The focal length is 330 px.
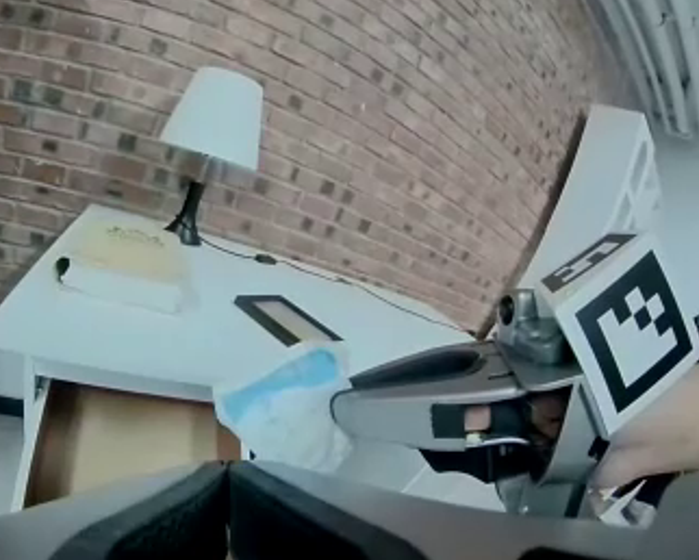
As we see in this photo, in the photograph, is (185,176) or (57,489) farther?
(185,176)

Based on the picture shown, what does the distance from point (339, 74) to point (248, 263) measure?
0.579 metres

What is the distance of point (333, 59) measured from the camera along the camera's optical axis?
2.707 ft

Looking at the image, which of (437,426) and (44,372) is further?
(44,372)

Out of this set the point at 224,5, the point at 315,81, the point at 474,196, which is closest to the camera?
the point at 224,5

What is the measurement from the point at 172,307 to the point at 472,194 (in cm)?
123.4

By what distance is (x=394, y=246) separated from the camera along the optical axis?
3.936 feet

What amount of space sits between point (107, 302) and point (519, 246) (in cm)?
176.3

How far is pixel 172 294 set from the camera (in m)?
0.352

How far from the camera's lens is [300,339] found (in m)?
0.448

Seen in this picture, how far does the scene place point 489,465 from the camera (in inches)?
7.96

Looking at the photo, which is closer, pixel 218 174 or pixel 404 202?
pixel 218 174

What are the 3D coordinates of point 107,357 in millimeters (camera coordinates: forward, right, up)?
(236, -215, -70)

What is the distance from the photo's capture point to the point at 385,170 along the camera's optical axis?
3.451 ft

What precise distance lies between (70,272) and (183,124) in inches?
15.44

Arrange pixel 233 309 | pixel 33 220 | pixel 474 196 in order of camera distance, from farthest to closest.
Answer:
pixel 474 196, pixel 33 220, pixel 233 309

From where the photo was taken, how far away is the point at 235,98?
56.4 cm

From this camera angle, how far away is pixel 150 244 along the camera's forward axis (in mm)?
414

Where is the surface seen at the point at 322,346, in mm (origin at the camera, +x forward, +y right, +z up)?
(216, -17, -43)

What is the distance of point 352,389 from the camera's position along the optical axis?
0.663 ft

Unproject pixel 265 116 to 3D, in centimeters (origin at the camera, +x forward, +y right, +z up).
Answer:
(78.6, -18.8, 42.3)

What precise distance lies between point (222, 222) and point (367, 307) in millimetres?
445

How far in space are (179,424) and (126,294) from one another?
266mm
